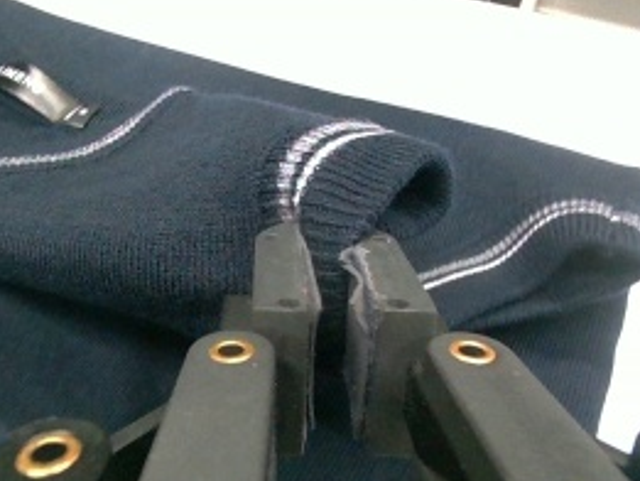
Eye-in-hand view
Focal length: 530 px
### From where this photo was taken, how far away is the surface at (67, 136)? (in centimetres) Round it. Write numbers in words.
Nineteen centimetres.

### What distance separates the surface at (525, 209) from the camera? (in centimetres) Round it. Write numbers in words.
Seventeen centimetres.

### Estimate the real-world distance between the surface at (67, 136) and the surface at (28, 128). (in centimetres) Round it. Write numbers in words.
Two centimetres.

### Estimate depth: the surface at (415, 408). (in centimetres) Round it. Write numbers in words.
Eight centimetres.

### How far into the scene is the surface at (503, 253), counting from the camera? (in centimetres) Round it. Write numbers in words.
Sixteen centimetres.

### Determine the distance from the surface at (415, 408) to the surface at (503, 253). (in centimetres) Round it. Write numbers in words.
Nine centimetres.

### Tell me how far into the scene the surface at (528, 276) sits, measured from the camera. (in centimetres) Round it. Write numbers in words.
Sixteen centimetres.

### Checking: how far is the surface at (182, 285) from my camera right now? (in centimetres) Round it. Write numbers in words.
Thirteen centimetres.

